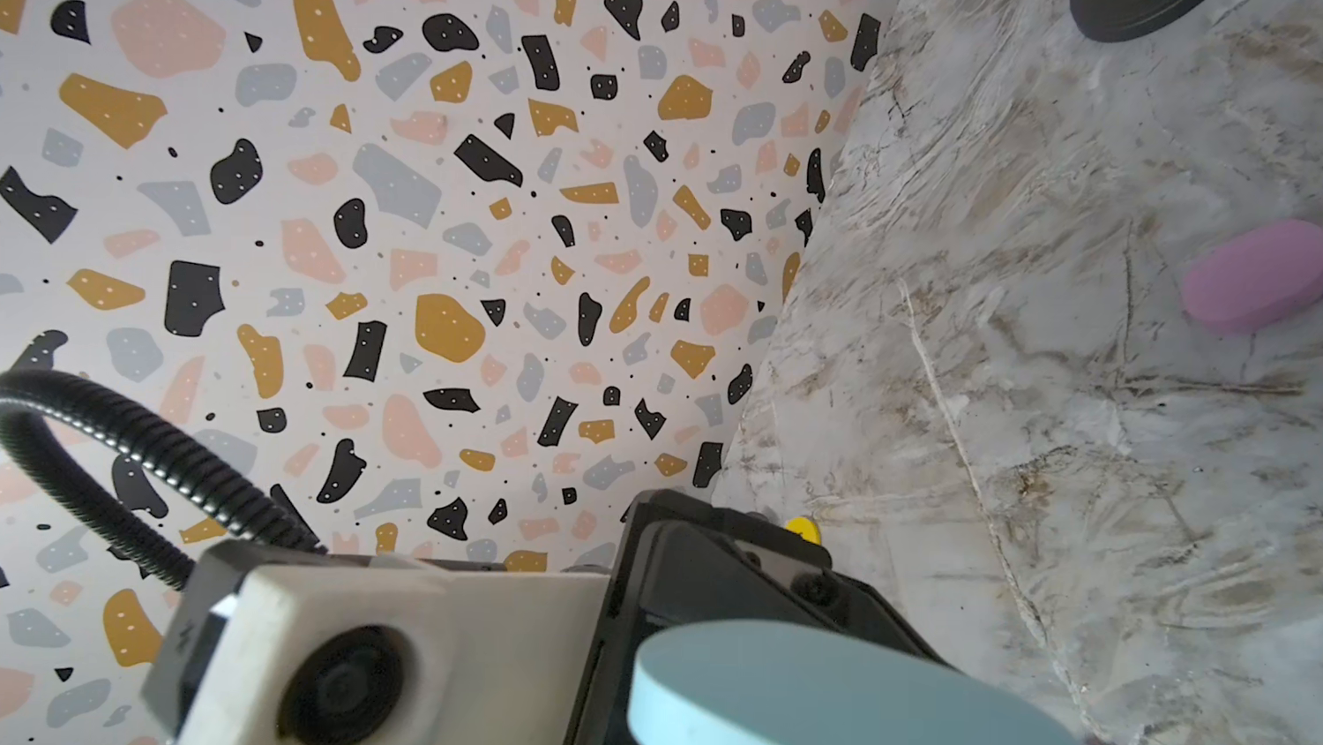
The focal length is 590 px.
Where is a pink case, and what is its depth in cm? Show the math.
Position in the image: (1260, 275)
Edges: (1239, 235), (1281, 319)
Size in pixels = √((1281 - 1239)² + (319 - 235)²) = 94 px
Physical size ≈ 4.5 cm
Distance from the camera = focal length · physical size / size in pixels = 590 · 4.5 / 94 = 28.2 cm
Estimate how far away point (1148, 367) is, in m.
0.34
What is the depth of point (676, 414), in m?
0.70
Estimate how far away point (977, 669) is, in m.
0.38
